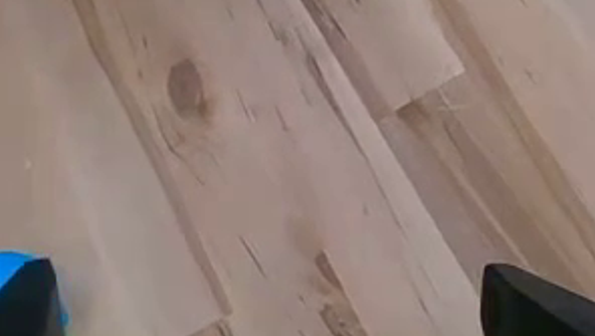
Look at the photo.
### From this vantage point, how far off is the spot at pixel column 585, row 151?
25.4 centimetres.

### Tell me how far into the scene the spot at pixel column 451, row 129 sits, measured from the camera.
26.8 centimetres.

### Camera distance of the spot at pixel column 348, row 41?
28.9 centimetres.

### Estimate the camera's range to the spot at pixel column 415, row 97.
27.5 centimetres.

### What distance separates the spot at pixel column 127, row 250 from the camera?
28.3 centimetres.

